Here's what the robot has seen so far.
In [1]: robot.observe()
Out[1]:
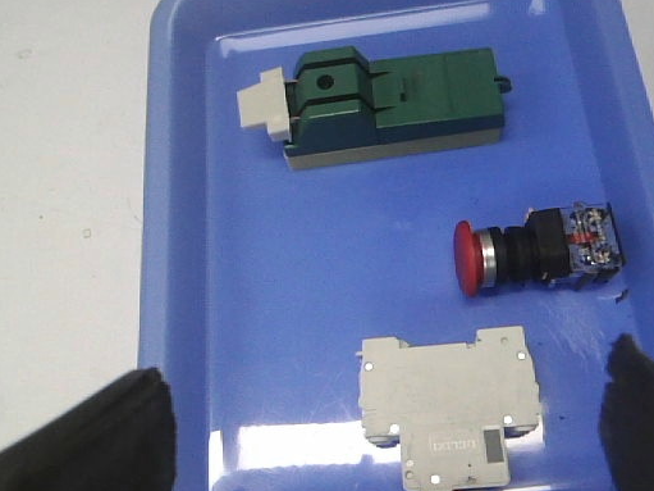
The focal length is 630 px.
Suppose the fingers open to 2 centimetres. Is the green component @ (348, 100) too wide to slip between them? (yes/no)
yes
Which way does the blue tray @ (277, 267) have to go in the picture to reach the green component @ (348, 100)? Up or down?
up
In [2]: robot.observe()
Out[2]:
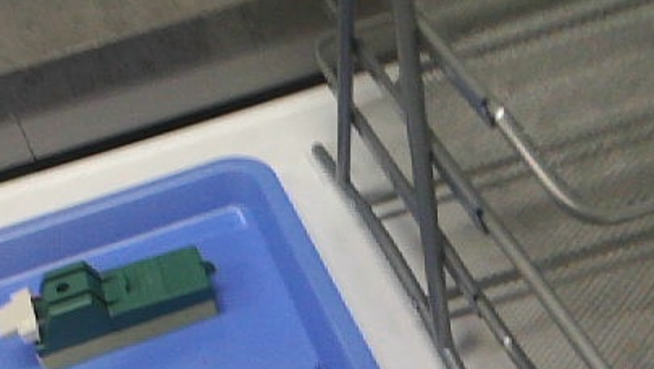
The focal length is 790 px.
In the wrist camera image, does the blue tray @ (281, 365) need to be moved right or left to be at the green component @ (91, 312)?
left
